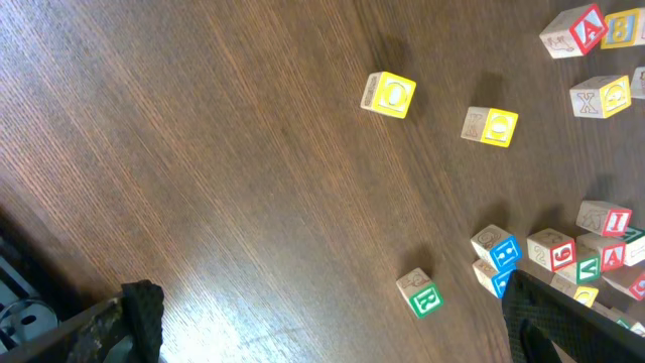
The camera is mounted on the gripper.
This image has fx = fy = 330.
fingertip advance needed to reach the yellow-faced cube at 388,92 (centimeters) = 19.3
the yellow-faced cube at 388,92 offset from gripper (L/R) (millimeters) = 52 right
